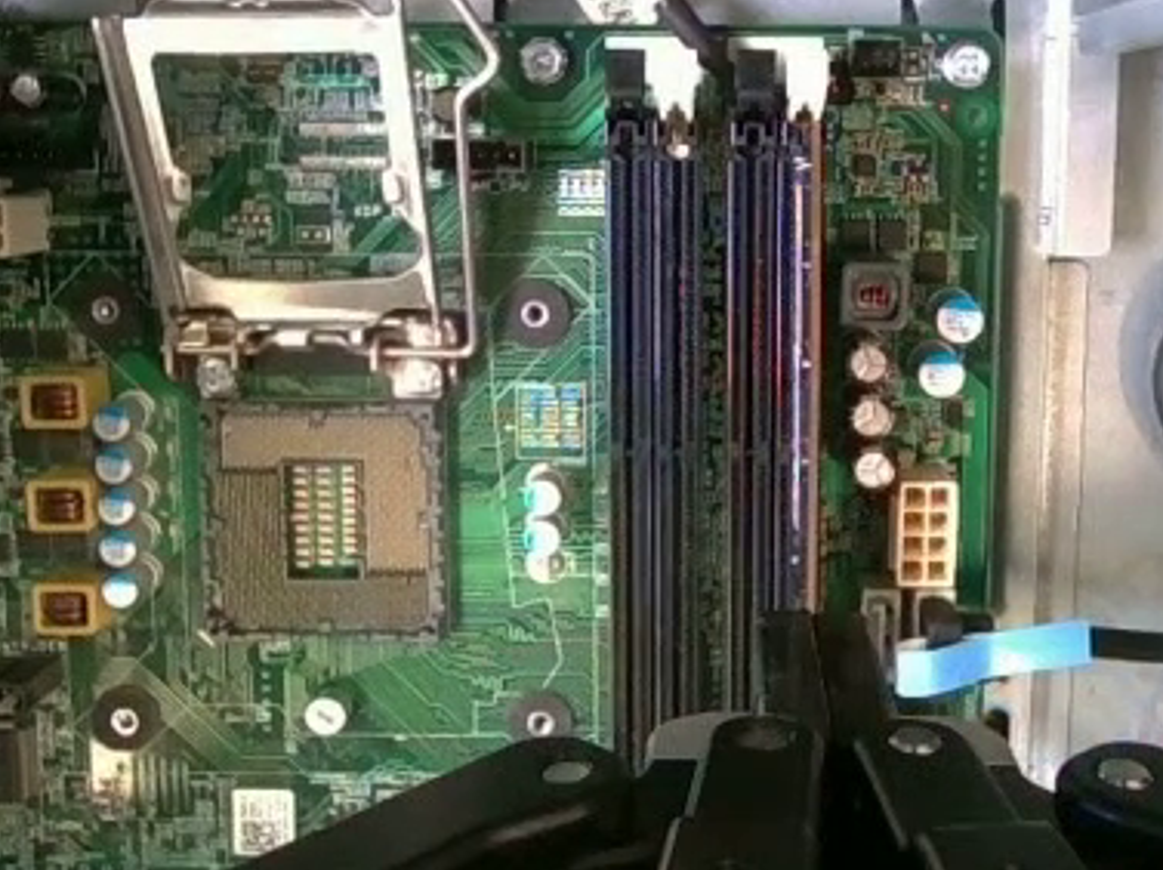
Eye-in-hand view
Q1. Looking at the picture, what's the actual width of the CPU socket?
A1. 1.6 inches

